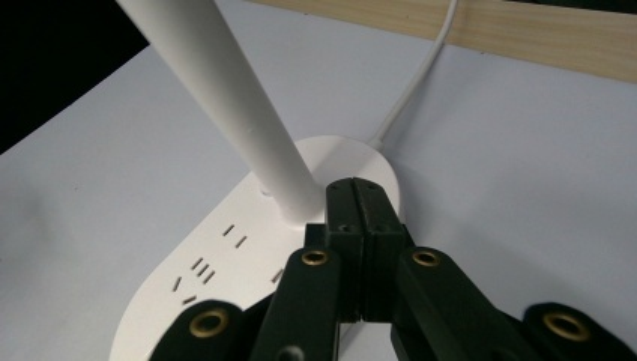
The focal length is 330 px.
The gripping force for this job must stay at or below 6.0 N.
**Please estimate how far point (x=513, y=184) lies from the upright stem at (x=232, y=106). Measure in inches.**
6.1

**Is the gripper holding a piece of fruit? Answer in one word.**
No

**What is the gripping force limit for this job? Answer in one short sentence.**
The gripping force limit is 6.0 N.

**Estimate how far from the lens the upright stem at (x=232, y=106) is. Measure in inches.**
4.3

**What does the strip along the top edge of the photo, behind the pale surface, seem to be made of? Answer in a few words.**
Light-coloured wood

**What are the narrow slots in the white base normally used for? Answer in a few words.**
Plugging in electrical devices

